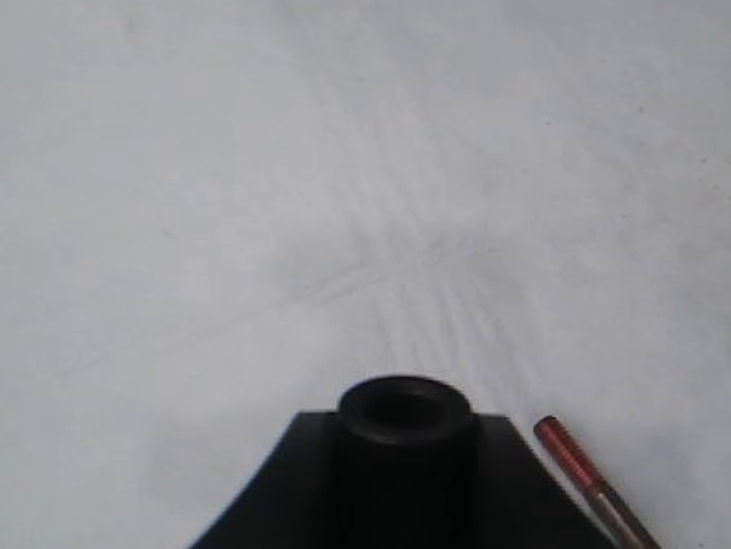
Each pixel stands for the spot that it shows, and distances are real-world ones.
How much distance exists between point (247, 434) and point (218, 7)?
197mm

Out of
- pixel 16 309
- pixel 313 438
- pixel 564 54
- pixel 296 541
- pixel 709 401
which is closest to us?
pixel 296 541

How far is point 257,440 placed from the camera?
0.287 metres

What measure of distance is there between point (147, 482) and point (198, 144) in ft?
0.446

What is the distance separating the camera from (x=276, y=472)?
0.097 m

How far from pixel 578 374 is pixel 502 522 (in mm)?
210

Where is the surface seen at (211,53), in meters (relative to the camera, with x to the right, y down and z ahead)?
(-0.067, -0.096, 0.364)

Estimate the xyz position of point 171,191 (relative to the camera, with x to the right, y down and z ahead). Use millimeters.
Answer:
(-77, -33, 333)

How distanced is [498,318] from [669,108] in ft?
0.394

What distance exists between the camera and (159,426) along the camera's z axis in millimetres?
291

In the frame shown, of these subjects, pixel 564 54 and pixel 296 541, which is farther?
pixel 564 54

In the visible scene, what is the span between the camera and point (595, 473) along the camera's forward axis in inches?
10.50

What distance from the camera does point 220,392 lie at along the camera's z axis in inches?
11.62

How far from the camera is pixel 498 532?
9.1 centimetres

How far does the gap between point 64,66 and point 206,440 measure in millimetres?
181

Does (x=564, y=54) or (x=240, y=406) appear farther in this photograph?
(x=564, y=54)

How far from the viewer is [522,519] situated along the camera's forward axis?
8.7cm

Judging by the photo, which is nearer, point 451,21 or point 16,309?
point 16,309

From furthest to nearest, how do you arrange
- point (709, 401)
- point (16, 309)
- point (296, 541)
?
1. point (16, 309)
2. point (709, 401)
3. point (296, 541)

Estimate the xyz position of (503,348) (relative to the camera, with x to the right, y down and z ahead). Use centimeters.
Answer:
(4.9, 2.7, 29.6)

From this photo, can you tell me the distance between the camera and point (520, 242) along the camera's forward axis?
1.033 ft

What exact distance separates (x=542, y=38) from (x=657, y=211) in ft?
0.315

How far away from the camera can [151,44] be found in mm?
368
